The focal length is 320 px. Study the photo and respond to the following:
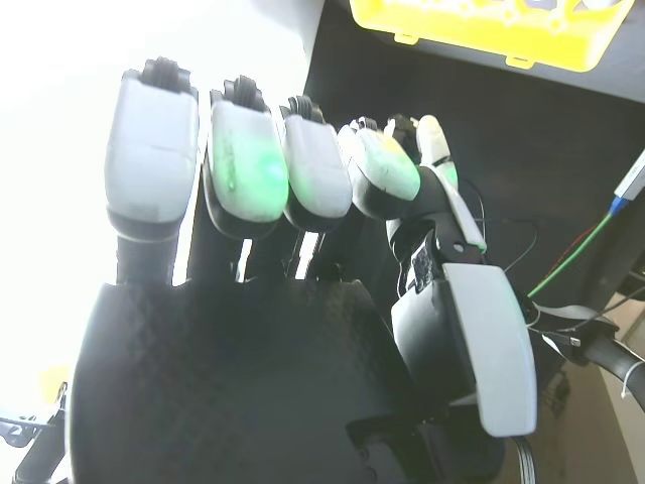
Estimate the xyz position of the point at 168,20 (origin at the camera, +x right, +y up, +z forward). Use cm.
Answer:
(-18.0, 26.5, 35.4)

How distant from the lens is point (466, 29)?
33.0cm

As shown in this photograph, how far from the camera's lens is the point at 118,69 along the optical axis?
0.329m

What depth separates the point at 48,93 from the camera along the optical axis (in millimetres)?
286

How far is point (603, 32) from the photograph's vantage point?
268mm

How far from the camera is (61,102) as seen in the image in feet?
0.973

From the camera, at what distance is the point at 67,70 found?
0.959 feet

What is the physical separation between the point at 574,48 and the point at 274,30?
403mm

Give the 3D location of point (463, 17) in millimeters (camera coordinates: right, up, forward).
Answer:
(146, 248, 327)

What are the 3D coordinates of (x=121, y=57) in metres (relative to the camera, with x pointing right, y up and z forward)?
(-0.217, 0.206, 0.327)

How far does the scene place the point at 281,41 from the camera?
1.658 feet

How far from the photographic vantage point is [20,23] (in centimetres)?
25.5

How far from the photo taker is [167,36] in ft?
1.180
